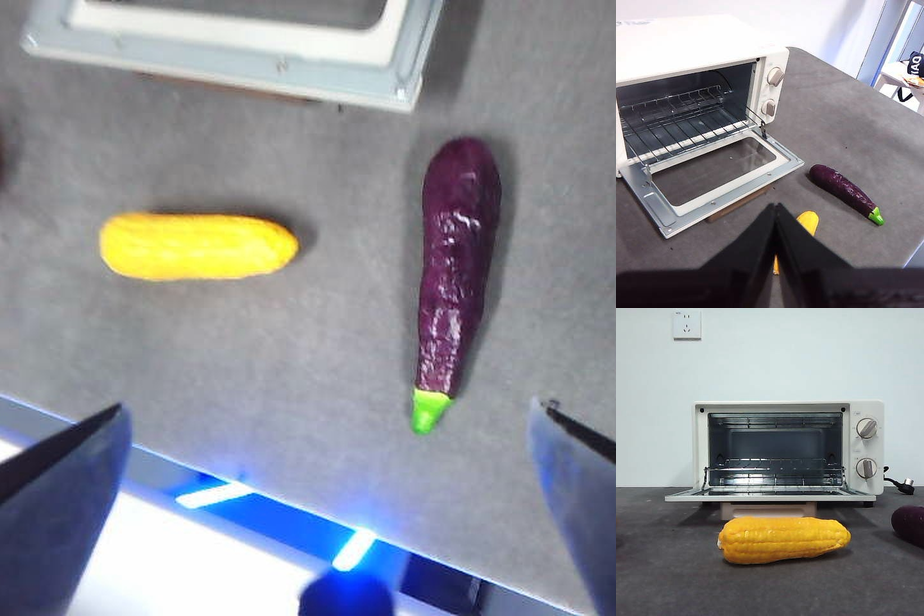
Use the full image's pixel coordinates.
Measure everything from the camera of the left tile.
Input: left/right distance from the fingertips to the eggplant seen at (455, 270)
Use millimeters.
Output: right by 64
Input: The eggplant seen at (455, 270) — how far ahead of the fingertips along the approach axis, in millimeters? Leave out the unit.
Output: 181
